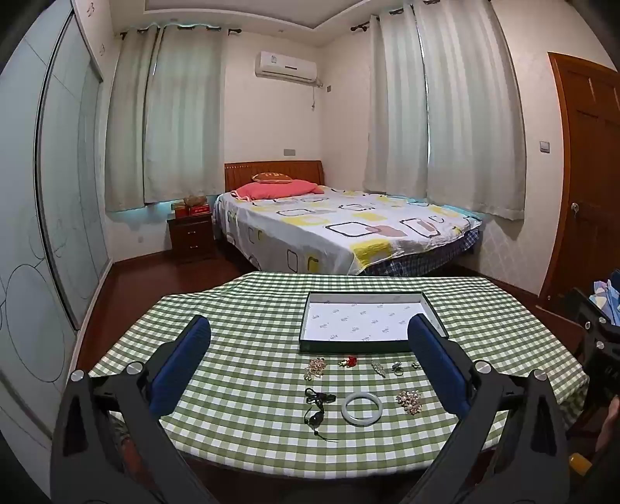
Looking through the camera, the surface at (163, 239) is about 2.288 m away.
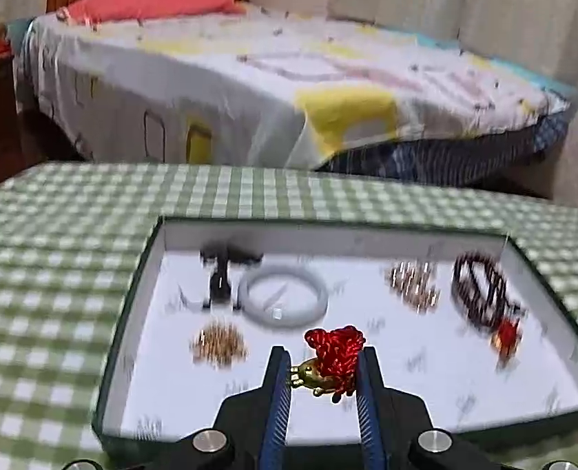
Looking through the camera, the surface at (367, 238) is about 0.373 m away.
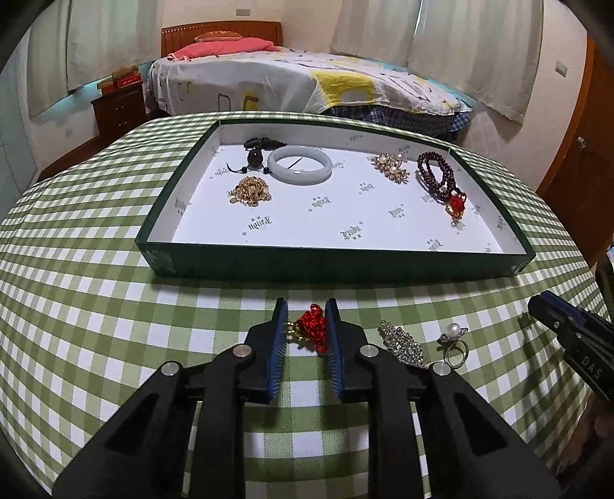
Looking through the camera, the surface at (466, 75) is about 0.950 m away.
